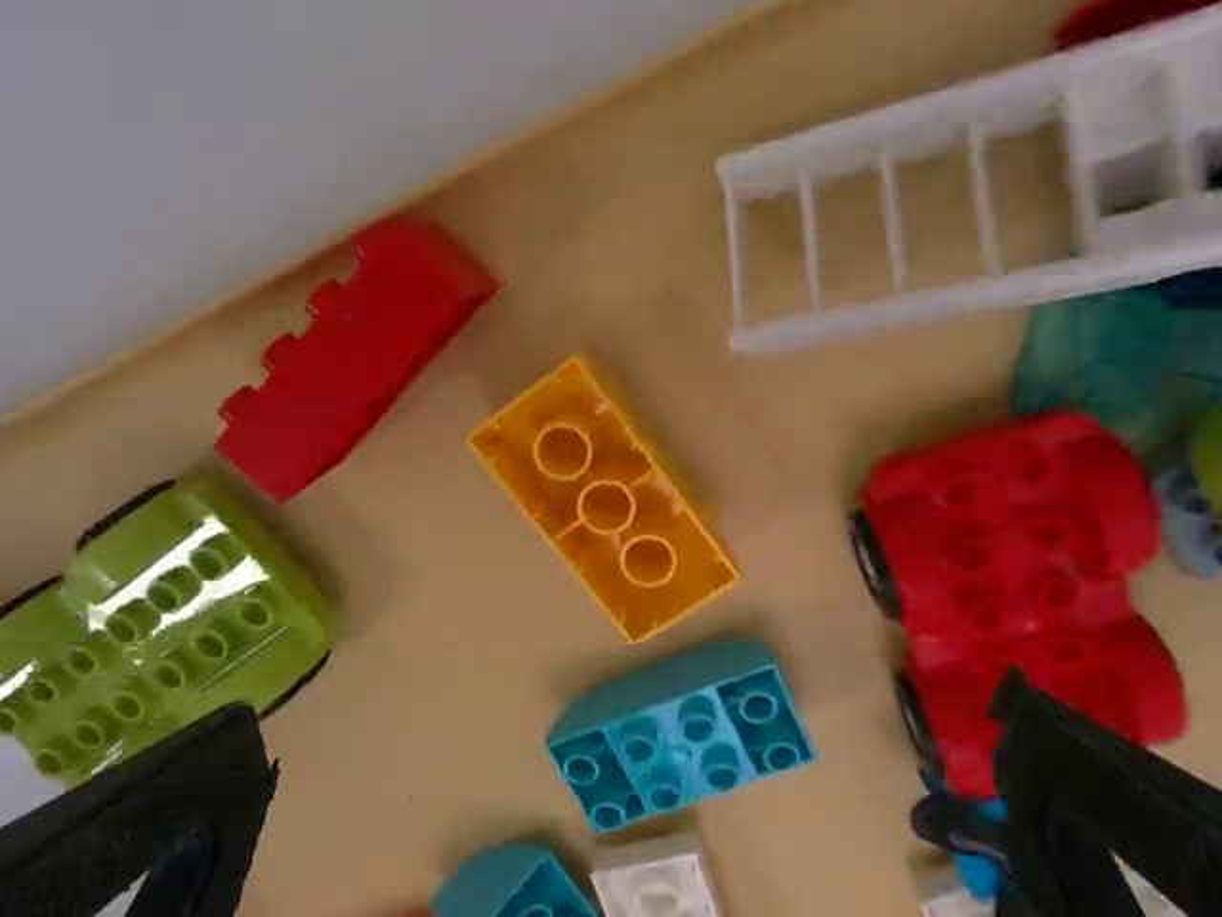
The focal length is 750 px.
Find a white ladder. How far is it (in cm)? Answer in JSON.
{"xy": [1146, 253], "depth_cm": 12.6}
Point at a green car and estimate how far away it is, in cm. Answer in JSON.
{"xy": [161, 631], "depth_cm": 18.6}
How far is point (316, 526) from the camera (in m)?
0.202
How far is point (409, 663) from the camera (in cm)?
21.4
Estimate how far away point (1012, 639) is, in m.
0.177
